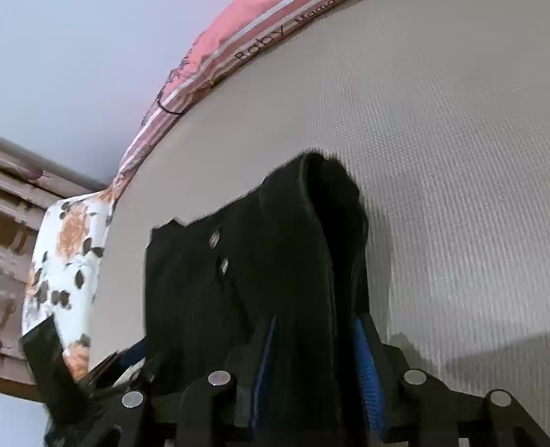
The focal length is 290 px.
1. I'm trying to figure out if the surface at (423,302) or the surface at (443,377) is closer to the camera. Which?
Going with the surface at (443,377).
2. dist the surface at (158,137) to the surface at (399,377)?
approx 65.5 cm
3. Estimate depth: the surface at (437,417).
It's about 5.4 cm away.
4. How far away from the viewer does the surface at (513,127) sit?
12.8 cm or so.
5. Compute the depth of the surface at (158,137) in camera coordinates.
Looks like 60.3 cm.
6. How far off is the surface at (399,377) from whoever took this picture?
That's 7.3 cm.
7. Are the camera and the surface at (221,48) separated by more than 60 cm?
No
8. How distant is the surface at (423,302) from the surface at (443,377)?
roughly 4.2 cm
